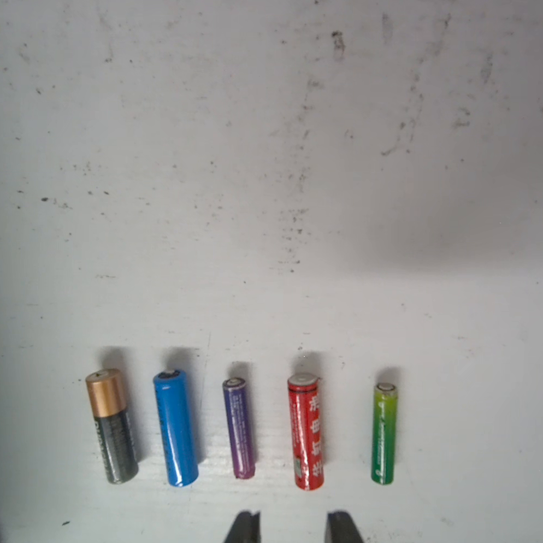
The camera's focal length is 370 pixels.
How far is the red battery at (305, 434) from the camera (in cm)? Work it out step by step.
Real size: about 5.0 cm
Endpoints: (302, 372), (308, 490)
Apparent size = sqrt((308 - 302)^2 + (490 - 372)^2) = 118 px
Distance = focal length * real size / apparent size = 370 * 5.0 / 118 = 15.7 cm
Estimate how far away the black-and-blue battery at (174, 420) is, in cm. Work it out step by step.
Real size: about 5.0 cm
Endpoints: (168, 371), (183, 486)
Apparent size = sqrt((183 - 168)^2 + (486 - 371)^2) = 116 px
Distance = focal length * real size / apparent size = 370 * 5.0 / 116 = 15.9 cm
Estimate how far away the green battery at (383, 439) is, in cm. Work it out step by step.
Real size: about 4.4 cm
Endpoints: (381, 484), (386, 382)
Apparent size = sqrt((386 - 381)^2 + (484 - 382)^2) = 102 px
Distance = focal length * real size / apparent size = 370 * 4.4 / 102 = 16.0 cm
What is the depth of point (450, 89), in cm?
13.4
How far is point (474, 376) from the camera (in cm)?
16.0
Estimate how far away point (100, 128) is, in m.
0.142
